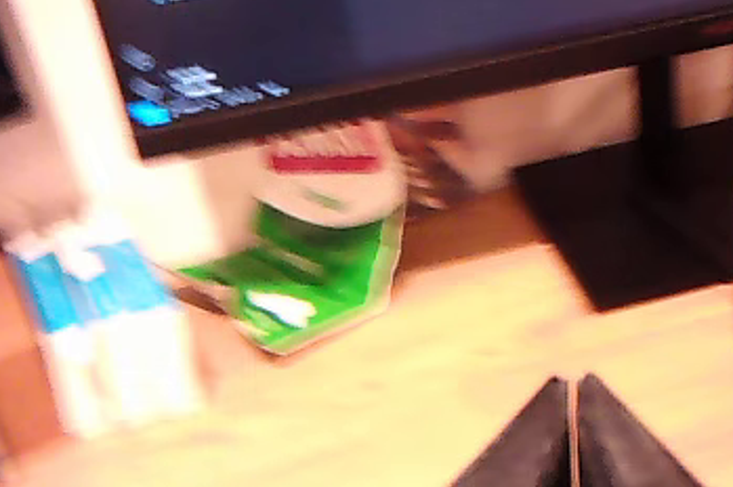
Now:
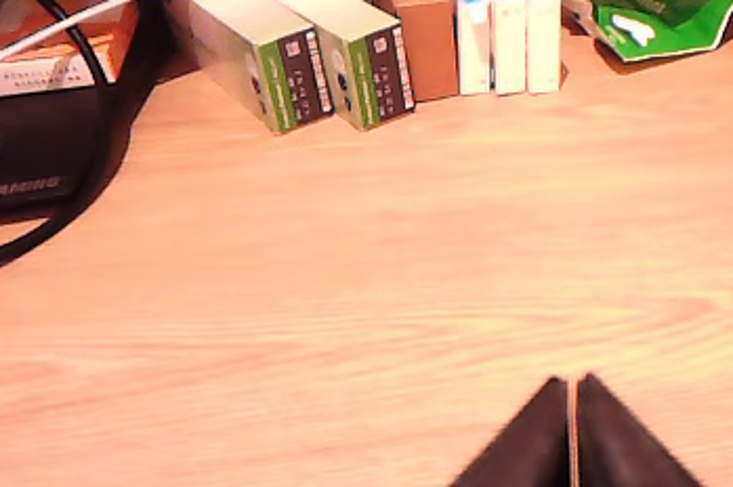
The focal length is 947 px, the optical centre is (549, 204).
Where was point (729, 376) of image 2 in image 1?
out of view
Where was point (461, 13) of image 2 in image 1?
[50, 349]
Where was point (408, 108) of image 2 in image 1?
[6, 477]
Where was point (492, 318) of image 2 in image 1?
out of view
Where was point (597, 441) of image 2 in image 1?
on the gripper
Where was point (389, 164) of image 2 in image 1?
out of view
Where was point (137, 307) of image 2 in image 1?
out of view
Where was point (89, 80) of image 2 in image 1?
out of view
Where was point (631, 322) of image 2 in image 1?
out of view
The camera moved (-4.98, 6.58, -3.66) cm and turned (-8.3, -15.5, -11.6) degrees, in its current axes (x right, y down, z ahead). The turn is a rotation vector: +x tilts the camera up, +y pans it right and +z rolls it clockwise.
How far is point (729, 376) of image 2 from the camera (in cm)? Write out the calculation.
Same point in image 1: out of view, so can't triangulate
Depth by eye ≈ 31.4 cm
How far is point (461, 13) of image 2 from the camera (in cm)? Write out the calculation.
Same point in image 1: (50, 349)
Lens distortion: small
With the camera's turn undone = (50, 349) rotated by (8.3, 15.5, 11.6) degrees = (340, 135)
Parallax in y = 135 - 13 = 122 px
Pixels from centre = 135 - 204 = -69 px
Depth = (focal length * move down - pixels from centre * move ahead) / parallax = (947 * 6.58 - (-69) * (-3.66)) / 122 = (6231.26 - 252.54) / 122 = 5978.72 / 122 = 49.0 cm
